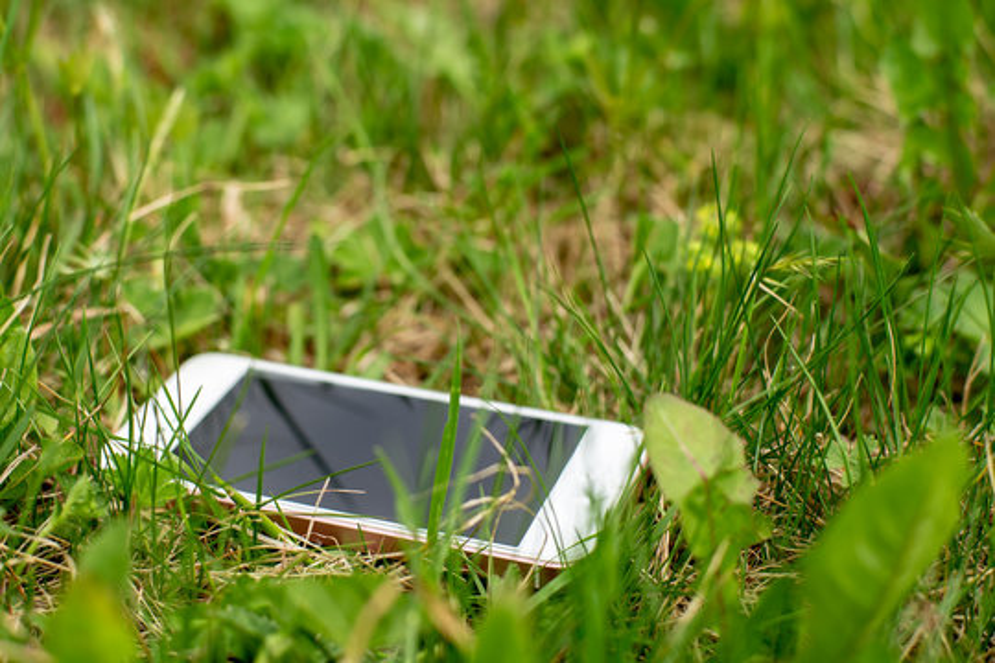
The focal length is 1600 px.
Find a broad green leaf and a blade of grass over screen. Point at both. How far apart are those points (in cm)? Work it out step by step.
Broad green leaf: at (702, 476), depth: about 37.4 cm
Blade of grass over screen: at (446, 450), depth: about 38.7 cm
Offset in the image plane: about 6.0 cm
Depth offset = 38.7 - 37.4 = 1.3 cm
Total distance = sqrt(offset in the image plane^2 + depth offset^2) = sqrt(6.0^2 + 1.3^2) = 6.1 cm
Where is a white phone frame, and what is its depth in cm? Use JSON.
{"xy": [542, 535], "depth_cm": 40.0}
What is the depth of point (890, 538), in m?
0.33
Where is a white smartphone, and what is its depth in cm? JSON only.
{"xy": [389, 450], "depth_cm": 43.7}
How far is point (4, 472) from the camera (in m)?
0.41
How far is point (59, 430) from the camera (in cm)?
41.4
